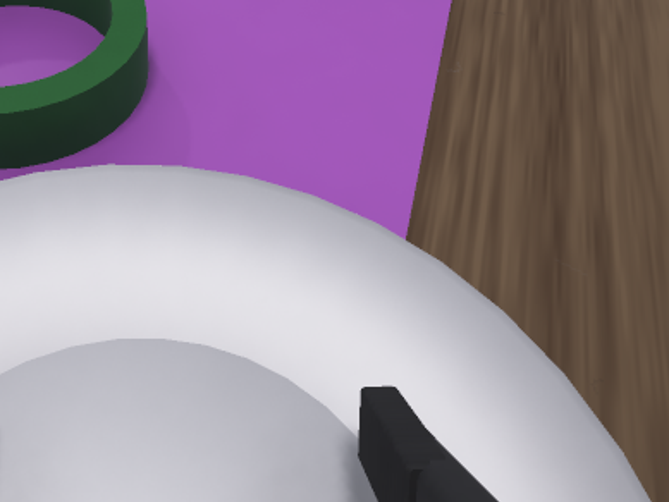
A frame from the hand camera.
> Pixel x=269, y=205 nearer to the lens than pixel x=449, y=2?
yes
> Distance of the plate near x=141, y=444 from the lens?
5.9 inches
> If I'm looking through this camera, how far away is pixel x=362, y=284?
7.0 inches
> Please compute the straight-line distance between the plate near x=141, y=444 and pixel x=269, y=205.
2.9 inches
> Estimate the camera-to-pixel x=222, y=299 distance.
6.8 inches
